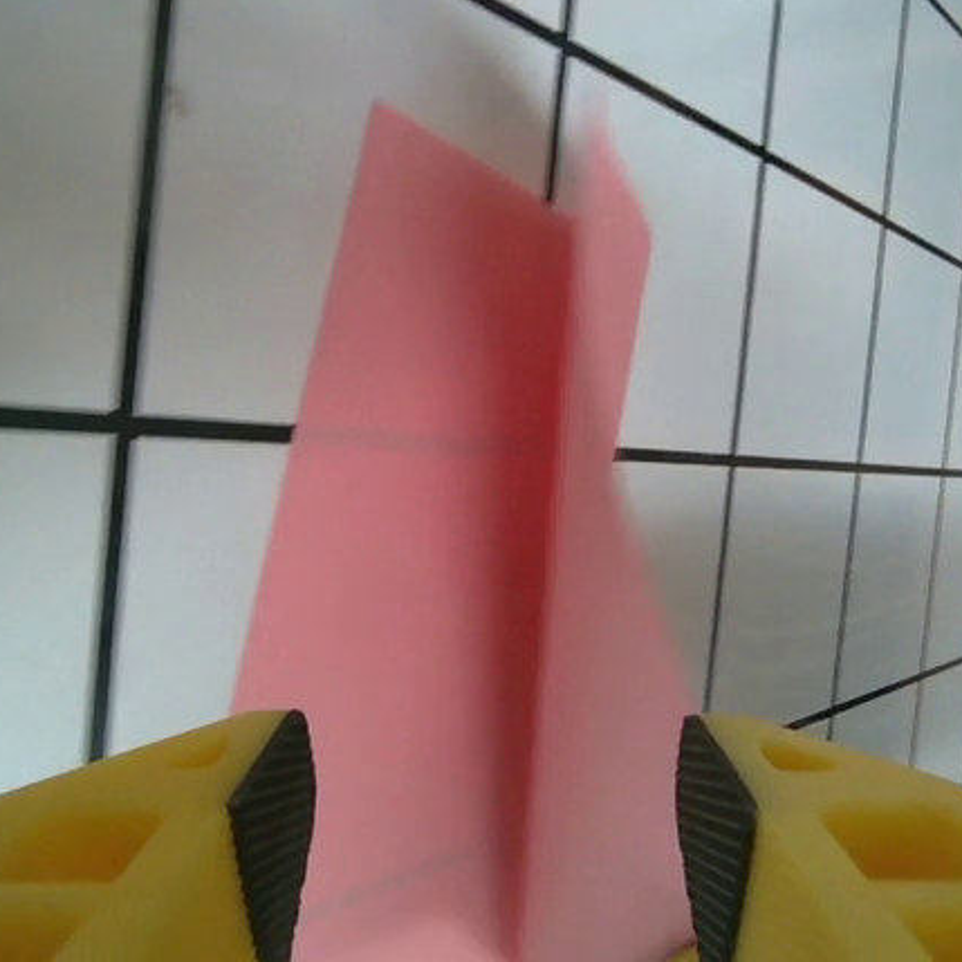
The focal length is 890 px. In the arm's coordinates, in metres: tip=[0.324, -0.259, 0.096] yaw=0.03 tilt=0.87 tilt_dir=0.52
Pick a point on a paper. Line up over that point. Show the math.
Paper: pixel (445, 561)
Going straight down, the gripper lands at: (134, 594)
Offset right in the picture ~ 0.072 m
Offset up in the picture ~ -0.007 m (measured parallel to the ground, though from here the point appears above the landing spot)
Picture right, in the arm's axes = (cos(yaw), sin(yaw)) = (cos(0.03), sin(0.03)) = (1.000, 0.030)
Picture up, in the arm's axes = (-sin(yaw), cos(yaw)) = (-0.030, 1.000)
Move = offset right * picture right + offset up * picture up = 0.072 * (1.000, 0.030) + (-0.007) * (-0.030, 1.000) = (0.072, -0.005) m
Target = tip + move = (0.324, -0.259) + (0.072, -0.005) = (0.396, -0.264) m
Length of the move = sqrt(0.072**2 + (-0.005)**2) = 0.072 m
Already lined up (within 0.02 m)? 0.072 >= 0.02, so no
